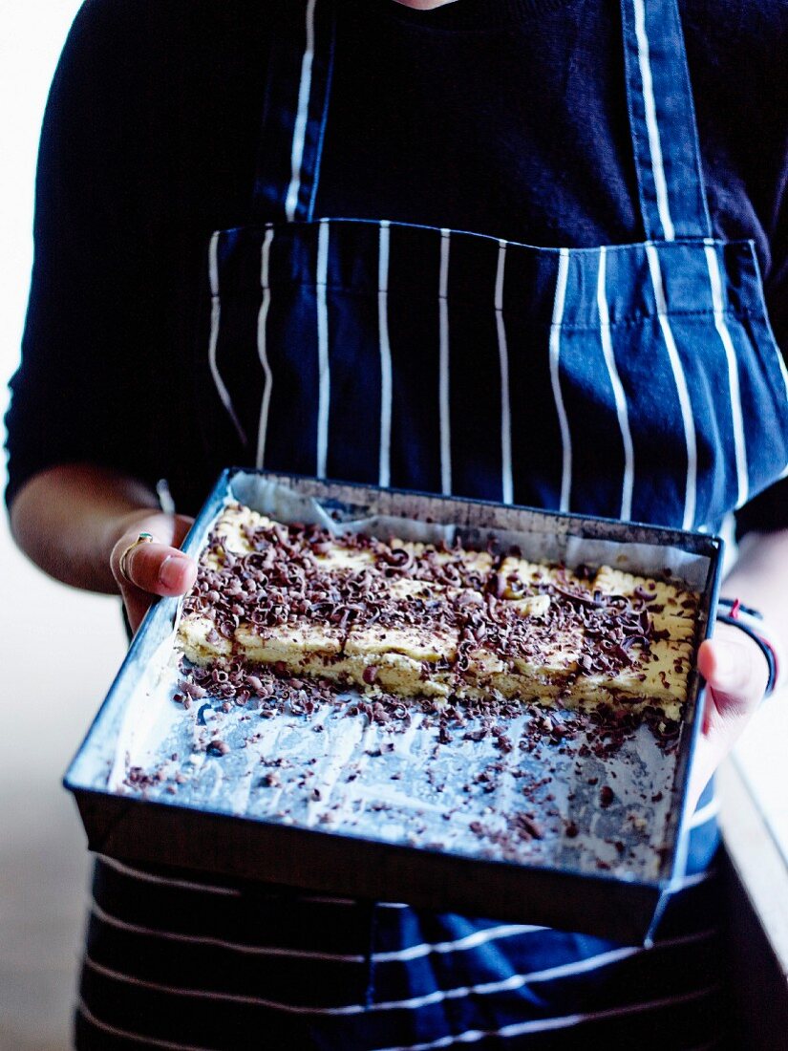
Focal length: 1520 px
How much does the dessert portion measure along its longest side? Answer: about 22.6 centimeters
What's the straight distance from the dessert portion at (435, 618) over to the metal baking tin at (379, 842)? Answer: about 14.6 centimeters
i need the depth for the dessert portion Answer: about 69.0 centimeters
